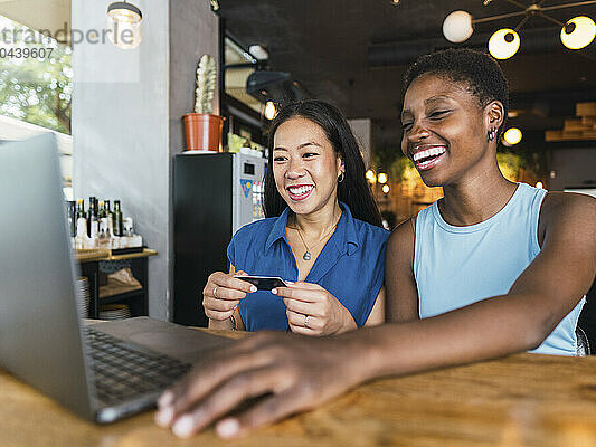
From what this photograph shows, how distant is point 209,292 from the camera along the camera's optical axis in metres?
1.18

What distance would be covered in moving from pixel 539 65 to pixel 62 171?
26.3 ft

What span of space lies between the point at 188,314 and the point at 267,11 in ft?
12.3

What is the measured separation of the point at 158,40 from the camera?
12.3 ft

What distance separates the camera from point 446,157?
119 cm

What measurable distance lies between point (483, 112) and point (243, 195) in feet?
8.31

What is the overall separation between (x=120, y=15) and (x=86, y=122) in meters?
1.19

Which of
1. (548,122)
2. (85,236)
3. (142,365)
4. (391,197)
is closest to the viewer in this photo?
(142,365)

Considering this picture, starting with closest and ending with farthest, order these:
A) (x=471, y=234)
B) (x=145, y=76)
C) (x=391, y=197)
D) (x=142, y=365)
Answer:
(x=142, y=365), (x=471, y=234), (x=145, y=76), (x=391, y=197)

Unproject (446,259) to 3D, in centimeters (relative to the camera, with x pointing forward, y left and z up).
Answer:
(124, -40, -10)

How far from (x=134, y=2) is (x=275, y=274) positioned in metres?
3.20

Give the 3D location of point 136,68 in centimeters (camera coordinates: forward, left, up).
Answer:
(379, 131, 127)

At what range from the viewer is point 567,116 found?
334 inches

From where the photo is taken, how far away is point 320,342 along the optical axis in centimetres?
53

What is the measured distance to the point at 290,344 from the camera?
513 mm

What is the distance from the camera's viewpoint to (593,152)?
11382mm

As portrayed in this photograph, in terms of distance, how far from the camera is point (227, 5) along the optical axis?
5.38 metres

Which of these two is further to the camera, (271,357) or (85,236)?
(85,236)

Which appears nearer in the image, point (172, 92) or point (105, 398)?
point (105, 398)

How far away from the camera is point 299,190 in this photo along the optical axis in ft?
5.13

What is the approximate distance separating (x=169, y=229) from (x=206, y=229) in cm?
34

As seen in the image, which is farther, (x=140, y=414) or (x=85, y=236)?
(x=85, y=236)

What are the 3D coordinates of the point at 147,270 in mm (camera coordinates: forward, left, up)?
(3588, 1167, -368)
